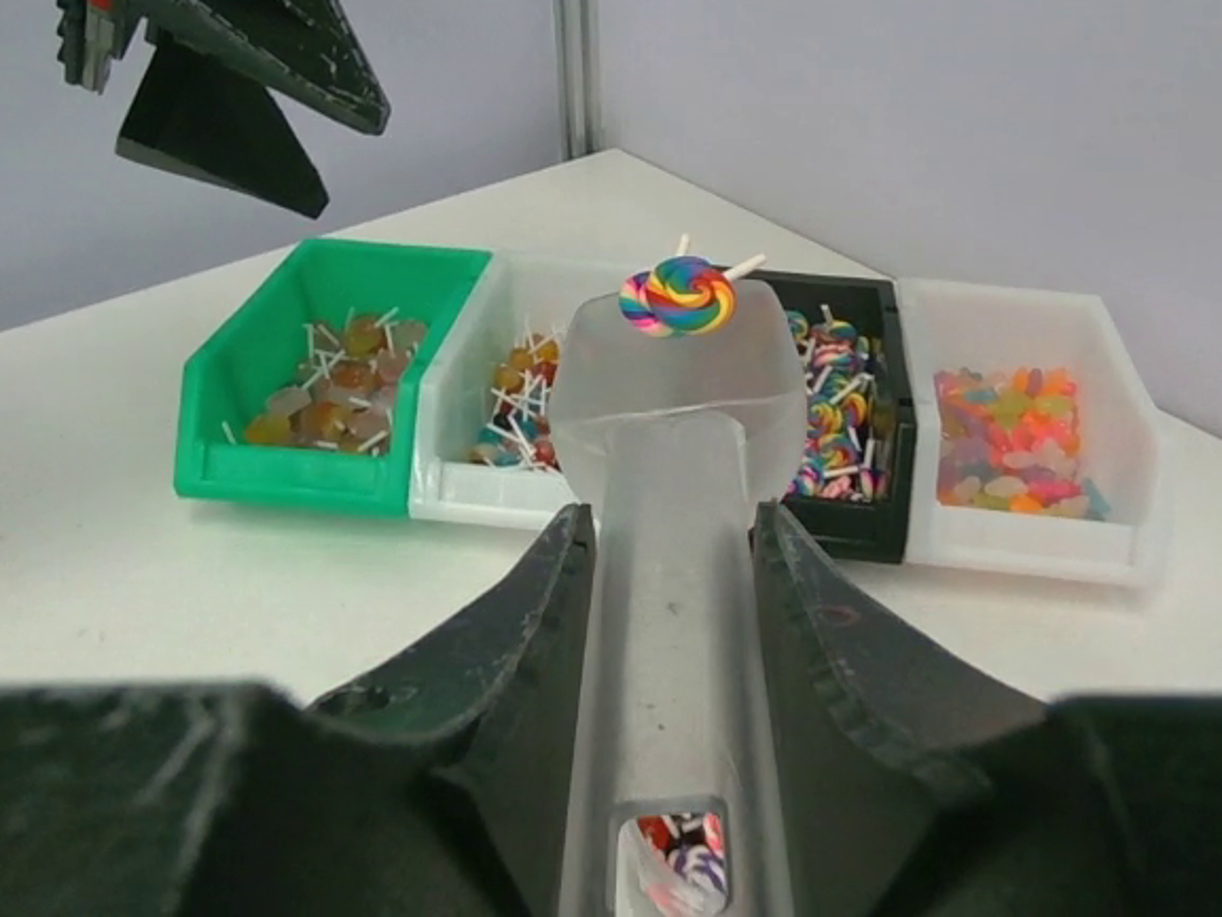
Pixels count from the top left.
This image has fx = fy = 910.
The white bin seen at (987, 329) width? About 0.122 meters
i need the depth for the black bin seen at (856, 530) About 0.441 meters
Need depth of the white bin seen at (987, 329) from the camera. About 0.562 meters
